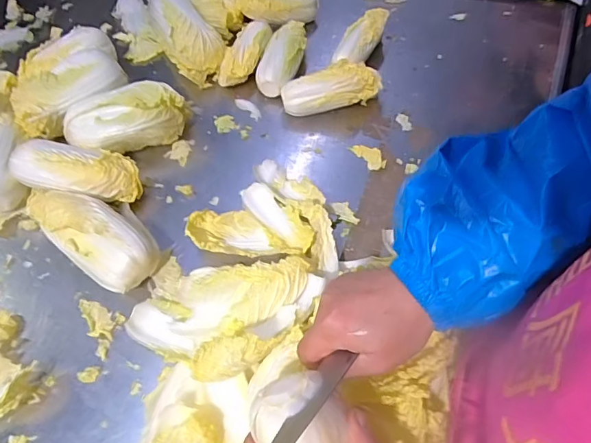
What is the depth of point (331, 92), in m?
0.591
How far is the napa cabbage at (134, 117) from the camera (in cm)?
59.3
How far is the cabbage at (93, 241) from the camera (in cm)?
51.7
